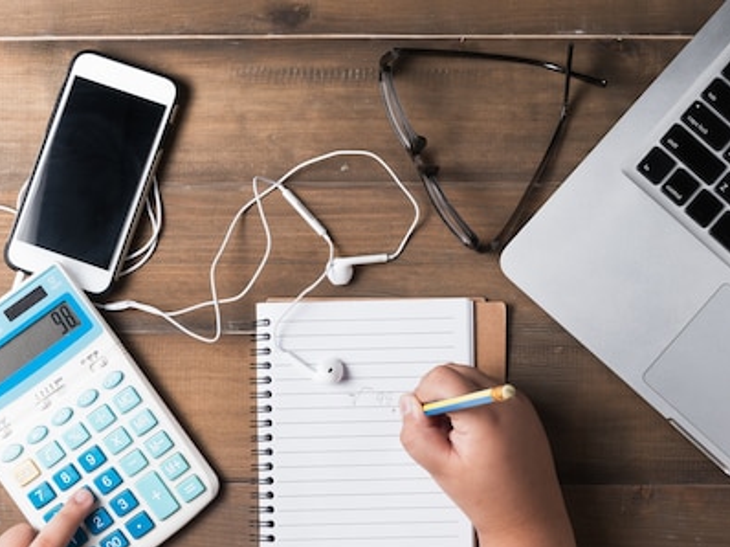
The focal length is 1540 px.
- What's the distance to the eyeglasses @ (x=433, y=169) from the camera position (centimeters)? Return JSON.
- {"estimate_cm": 95.4}
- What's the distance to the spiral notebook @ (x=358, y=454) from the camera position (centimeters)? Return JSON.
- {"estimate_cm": 94.7}
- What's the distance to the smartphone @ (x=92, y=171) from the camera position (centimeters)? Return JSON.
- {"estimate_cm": 95.7}
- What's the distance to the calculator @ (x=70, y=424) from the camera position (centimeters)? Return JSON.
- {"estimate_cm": 94.4}
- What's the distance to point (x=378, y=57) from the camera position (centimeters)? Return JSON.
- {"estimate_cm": 97.0}
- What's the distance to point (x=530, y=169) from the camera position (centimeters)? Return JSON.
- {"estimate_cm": 96.7}
